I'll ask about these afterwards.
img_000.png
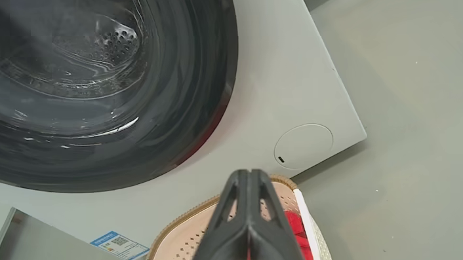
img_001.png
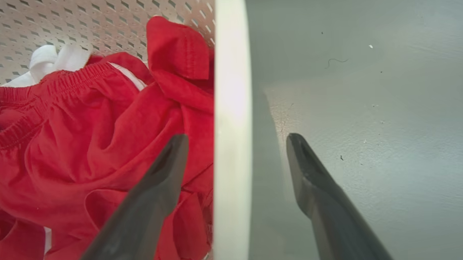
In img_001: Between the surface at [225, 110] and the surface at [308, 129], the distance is 6 inches.
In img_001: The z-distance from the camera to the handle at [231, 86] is 3 inches.
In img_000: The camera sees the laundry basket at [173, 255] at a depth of 22 inches.
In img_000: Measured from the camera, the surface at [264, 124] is 21 inches away.
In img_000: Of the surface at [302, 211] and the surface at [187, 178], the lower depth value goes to the surface at [302, 211].
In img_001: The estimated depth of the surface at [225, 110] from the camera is 3 inches.
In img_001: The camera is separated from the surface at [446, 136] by 7 inches.
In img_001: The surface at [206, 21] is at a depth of 6 inches.
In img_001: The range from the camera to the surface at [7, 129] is 8 inches.
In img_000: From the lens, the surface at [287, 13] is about 17 inches away.
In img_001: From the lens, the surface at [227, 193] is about 3 inches away.
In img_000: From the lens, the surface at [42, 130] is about 21 inches away.
